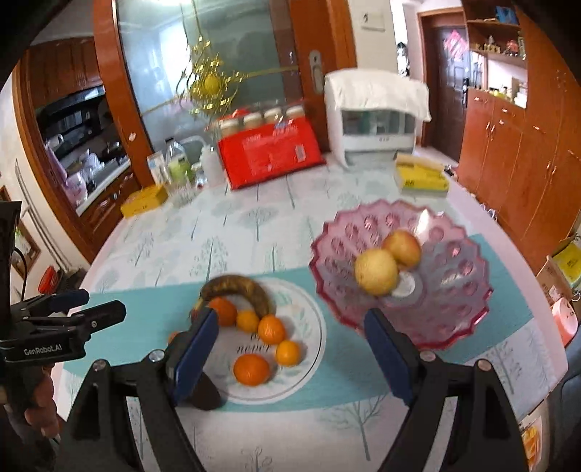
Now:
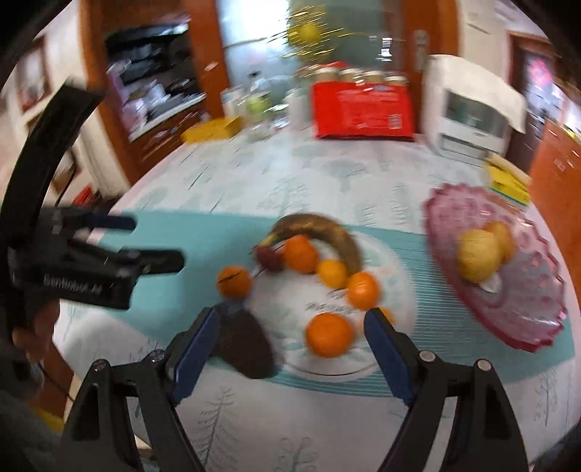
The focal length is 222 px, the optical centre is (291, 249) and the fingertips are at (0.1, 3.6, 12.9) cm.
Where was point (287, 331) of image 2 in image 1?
[225, 371]
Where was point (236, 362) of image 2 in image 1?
[193, 401]
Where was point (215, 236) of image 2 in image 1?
[161, 308]
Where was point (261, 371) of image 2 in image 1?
[212, 404]
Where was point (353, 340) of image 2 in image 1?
[274, 369]
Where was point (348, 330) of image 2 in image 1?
[266, 363]
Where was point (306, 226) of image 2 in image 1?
[223, 286]
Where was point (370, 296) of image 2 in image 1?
[279, 334]
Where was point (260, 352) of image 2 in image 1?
[208, 391]
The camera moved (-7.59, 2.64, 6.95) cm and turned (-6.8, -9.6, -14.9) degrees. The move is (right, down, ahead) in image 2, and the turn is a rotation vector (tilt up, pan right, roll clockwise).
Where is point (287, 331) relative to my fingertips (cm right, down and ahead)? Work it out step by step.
Match in image 1: (225, 371)
Lens distortion: too large to triangulate
Estimated depth ≈ 22.6 cm
Right of the camera ≈ -0.4 cm
Down from the camera ≈ 8.7 cm
From the fingertips = (right, down, depth) - fingertips = (-0.4, 8.7, 22.6) - (0.1, 3.6, 12.9) = (-0.5, 5.1, 9.7) cm
If I closed now, would that point be between the fingertips? no
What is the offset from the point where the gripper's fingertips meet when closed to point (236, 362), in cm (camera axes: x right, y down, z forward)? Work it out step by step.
Match in image 1: (193, 401)
Lens distortion: too large to triangulate
Estimated depth ≈ 17.3 cm
Right of the camera ≈ -4.8 cm
Down from the camera ≈ 9.8 cm
From the fingertips = (right, down, depth) - fingertips = (-4.8, 9.8, 17.3) - (0.1, 3.6, 12.9) = (-4.9, 6.2, 4.4) cm
If I closed now, would that point be between the fingertips? no
